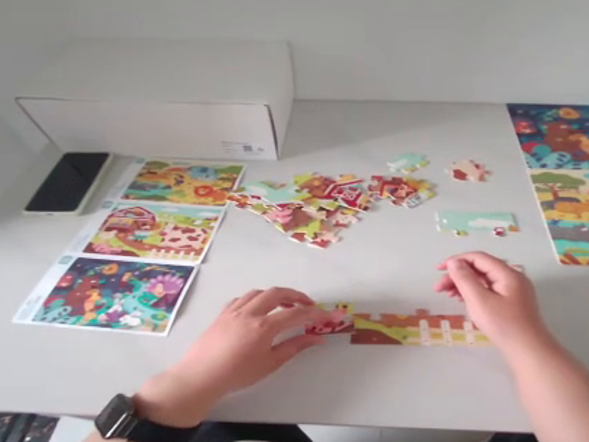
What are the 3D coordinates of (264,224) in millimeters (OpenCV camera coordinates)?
(-38, 9, 600)

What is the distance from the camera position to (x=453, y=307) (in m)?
0.473

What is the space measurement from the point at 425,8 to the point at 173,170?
0.557 metres

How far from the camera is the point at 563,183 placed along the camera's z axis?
24.62 inches

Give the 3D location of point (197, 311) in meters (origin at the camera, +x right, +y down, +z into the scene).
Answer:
(-0.111, 0.142, 0.508)

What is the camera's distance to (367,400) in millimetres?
422

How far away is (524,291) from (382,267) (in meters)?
0.177

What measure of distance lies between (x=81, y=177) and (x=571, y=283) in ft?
2.486

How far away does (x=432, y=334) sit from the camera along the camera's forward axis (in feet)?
1.483

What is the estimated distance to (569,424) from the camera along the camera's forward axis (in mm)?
317

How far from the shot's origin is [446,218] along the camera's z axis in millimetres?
588

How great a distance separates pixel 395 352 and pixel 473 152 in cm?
45.7

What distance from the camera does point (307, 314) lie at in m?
0.425

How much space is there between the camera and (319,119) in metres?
0.757

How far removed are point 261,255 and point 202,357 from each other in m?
0.214

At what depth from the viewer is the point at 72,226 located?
630mm

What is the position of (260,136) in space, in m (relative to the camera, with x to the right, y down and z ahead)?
(-0.050, -0.172, 0.719)
